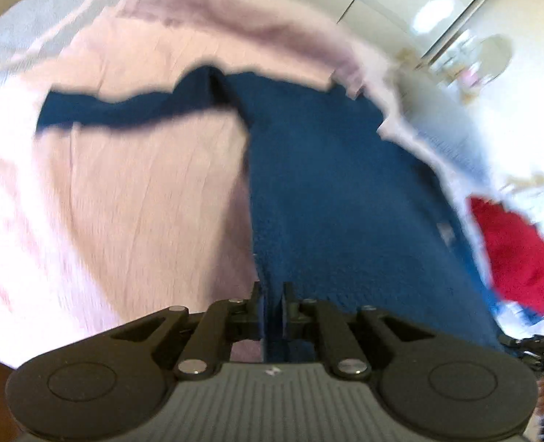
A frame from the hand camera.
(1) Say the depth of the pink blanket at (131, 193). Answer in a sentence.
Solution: I'd estimate 25.3 cm.
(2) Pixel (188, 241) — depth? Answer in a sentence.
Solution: Its depth is about 25.7 cm.
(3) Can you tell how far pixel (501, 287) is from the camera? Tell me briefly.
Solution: Maybe 55.5 cm.
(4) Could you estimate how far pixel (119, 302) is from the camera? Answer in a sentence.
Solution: I'd estimate 19.3 cm.
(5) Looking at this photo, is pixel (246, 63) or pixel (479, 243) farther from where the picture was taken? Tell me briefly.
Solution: Pixel (479, 243), I'd say.
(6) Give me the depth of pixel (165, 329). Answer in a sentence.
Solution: It's roughly 7.7 cm from the lens.
